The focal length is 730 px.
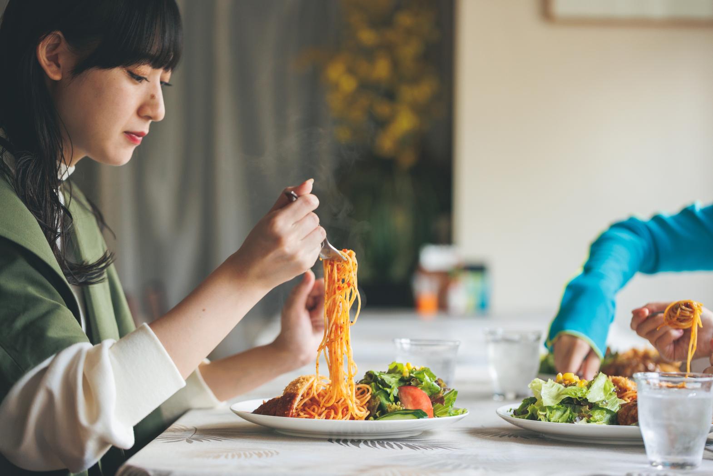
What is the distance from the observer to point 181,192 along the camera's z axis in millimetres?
4367

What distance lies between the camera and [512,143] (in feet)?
12.4

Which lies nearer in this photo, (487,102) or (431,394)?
(431,394)

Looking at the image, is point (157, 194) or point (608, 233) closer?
point (608, 233)

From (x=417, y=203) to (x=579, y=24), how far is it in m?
1.30

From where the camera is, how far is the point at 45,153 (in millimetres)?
1116

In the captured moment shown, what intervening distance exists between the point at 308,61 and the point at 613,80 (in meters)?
1.74

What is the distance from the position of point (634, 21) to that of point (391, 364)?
3.20 meters

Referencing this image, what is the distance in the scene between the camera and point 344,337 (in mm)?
1134

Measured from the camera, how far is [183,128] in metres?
4.37

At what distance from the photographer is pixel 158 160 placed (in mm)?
4309

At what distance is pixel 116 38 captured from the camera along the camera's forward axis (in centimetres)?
111

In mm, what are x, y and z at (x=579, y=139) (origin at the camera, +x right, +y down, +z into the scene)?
(1151, -507, 3775)

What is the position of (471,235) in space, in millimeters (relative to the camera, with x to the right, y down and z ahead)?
(598, -14, 3797)

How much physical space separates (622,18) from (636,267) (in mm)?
2279

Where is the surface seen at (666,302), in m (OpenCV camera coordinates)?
(0.50, 0.10, 1.19)

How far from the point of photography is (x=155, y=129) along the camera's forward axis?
13.9 feet

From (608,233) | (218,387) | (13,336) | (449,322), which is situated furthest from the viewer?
(449,322)

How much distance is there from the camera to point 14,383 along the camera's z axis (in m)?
0.92

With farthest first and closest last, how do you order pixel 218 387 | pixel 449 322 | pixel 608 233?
pixel 449 322
pixel 608 233
pixel 218 387

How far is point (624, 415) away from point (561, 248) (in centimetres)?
287

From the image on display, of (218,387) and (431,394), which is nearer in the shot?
(431,394)

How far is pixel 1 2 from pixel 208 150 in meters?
2.40
